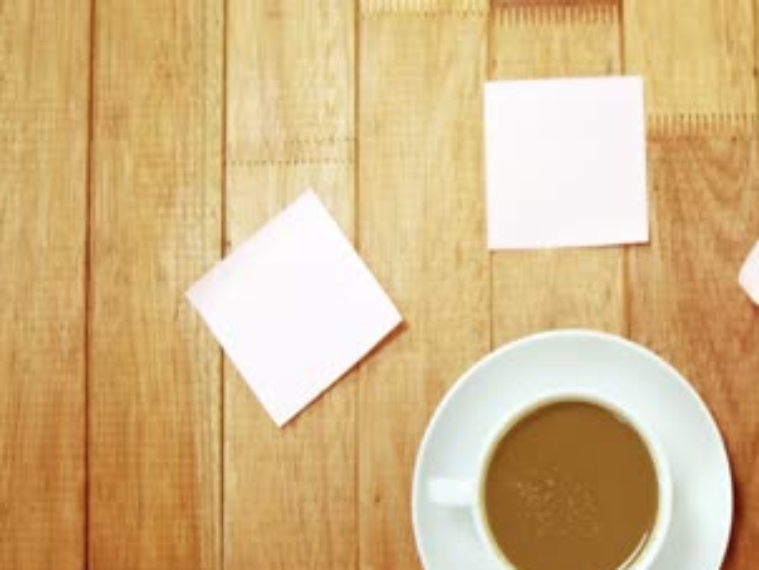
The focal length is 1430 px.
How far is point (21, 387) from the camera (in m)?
0.67
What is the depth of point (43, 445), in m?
0.67
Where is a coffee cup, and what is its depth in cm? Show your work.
Location: (566, 498)
Edge pixels: (433, 478), (664, 536)
Size in the image = sqrt((664 - 433)^2 + (536 - 478)^2) = 238 px
True size: about 10.2 cm
Distance from the camera = focal length * true size / size in the image = 1430 * 10.2 / 238 = 61.3 cm
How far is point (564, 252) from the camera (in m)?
0.66
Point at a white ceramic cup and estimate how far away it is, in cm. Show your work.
Location: (476, 505)
Edge pixels: (433, 478), (664, 533)
Size in the image = sqrt((664 - 433)^2 + (533 - 478)^2) = 237 px
True size: about 10.1 cm
Distance from the camera = focal length * true size / size in the image = 1430 * 10.1 / 237 = 60.9 cm
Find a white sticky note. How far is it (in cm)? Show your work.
Location: (295, 307)
Edge pixels: (280, 425), (310, 192)
Size in the image = sqrt((310 - 280)^2 + (425 - 192)^2) = 235 px
True size: about 11.0 cm
Distance from the camera = focal length * true size / size in the image = 1430 * 11.0 / 235 = 66.9 cm
